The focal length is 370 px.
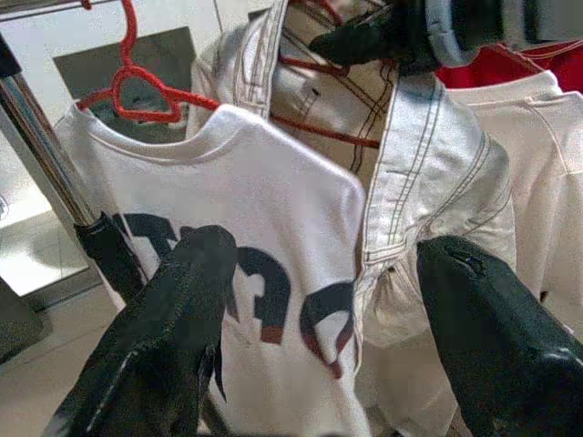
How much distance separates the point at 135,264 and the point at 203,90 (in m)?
0.185

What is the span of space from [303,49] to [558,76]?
32.6 centimetres

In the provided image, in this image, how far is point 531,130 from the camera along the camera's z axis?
36.2cm

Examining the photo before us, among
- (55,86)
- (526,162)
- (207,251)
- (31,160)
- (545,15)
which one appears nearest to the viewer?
(207,251)

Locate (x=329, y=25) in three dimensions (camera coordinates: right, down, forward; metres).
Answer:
(0.028, -0.157, 0.306)

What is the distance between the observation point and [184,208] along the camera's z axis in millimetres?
324

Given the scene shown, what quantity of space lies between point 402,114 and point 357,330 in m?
0.185

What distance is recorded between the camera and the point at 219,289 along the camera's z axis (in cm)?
8.3

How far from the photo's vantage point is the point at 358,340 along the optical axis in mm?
335

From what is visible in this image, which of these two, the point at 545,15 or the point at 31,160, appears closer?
the point at 545,15

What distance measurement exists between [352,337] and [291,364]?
0.087 m

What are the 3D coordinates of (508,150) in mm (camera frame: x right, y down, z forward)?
(220, -68, 382)

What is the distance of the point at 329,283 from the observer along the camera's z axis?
0.296 m

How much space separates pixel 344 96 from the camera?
0.323 m

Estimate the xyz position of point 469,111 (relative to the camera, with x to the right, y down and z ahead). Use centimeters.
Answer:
(14.1, -8.5, 30.0)

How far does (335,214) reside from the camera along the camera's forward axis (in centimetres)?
26.5

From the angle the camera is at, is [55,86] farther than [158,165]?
Yes

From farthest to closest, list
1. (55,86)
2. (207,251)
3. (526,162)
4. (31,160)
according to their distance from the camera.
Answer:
(55,86) > (526,162) > (31,160) > (207,251)

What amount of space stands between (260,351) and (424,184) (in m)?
0.242

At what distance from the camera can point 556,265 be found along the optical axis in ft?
1.439

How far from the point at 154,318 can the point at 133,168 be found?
0.923 ft

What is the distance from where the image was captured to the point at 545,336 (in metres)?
0.060

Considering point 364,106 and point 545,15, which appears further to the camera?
point 364,106
